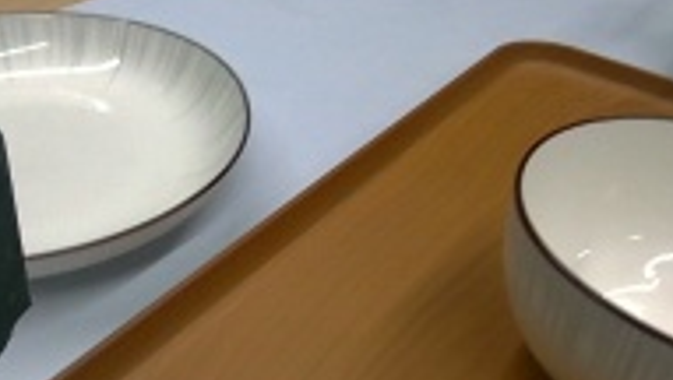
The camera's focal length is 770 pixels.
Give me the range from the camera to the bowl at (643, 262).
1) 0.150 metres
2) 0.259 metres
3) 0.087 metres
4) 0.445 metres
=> 2) 0.259 metres
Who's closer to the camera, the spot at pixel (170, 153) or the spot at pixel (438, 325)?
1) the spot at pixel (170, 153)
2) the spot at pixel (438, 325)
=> 2) the spot at pixel (438, 325)
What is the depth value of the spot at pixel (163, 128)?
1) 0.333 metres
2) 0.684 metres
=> 1) 0.333 metres
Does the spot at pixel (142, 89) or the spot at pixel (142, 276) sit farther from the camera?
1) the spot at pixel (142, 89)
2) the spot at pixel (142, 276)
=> 1) the spot at pixel (142, 89)
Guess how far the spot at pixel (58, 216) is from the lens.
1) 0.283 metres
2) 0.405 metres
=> 1) 0.283 metres
